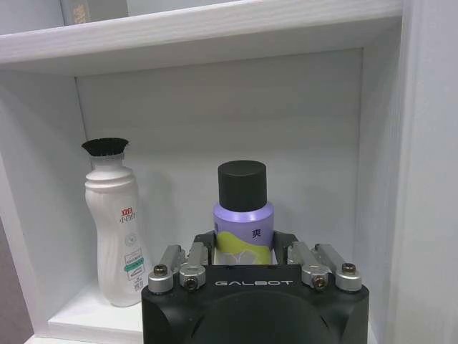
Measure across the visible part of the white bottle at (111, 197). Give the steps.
True size ≈ 14.8 cm
Opposite edges: (102, 138), (129, 305)
Apparent size = √((129 - 102)² + (305 - 138)²) = 169 px
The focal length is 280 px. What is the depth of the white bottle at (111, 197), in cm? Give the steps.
Distance = focal length × true size / apparent size = 280 × 14.8 / 169 = 24.5 cm
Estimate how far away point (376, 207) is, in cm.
19.1
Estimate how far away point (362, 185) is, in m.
0.230
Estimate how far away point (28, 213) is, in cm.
21.5
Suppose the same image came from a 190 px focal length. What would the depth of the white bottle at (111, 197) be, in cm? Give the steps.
Distance = focal length × true size / apparent size = 190 × 14.8 / 169 = 16.6 cm
